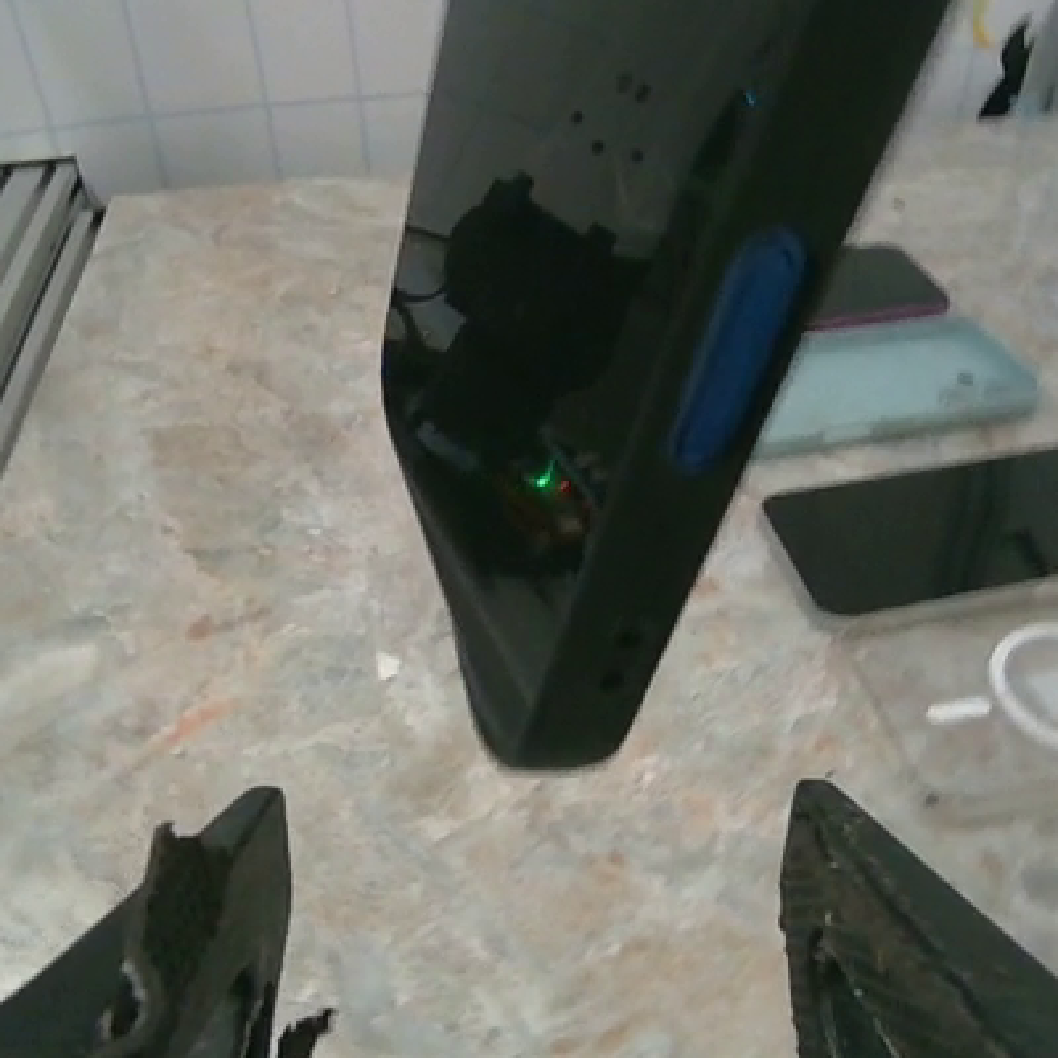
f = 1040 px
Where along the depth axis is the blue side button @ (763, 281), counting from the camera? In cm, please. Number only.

6.3

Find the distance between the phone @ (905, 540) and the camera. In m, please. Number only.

0.388

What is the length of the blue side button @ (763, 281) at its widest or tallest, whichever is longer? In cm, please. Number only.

1.7

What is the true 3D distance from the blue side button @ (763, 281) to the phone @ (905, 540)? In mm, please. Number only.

353

